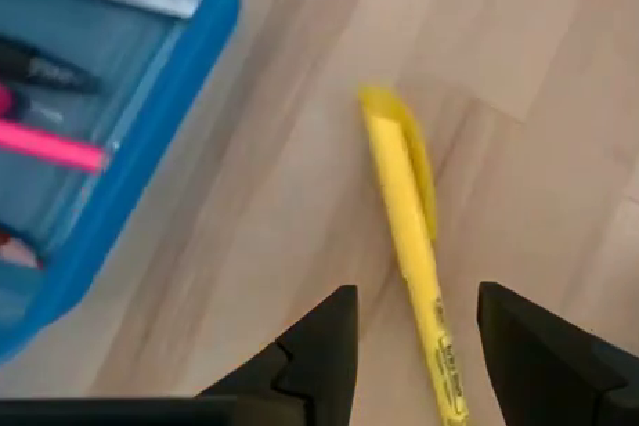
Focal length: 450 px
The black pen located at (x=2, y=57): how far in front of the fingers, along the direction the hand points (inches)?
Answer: 1.3 in
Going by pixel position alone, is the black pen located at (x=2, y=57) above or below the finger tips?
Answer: above
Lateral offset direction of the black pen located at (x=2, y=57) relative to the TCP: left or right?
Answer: left
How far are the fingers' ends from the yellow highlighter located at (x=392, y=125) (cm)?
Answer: 5.4 cm
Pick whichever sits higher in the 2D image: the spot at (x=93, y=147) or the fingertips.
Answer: the spot at (x=93, y=147)
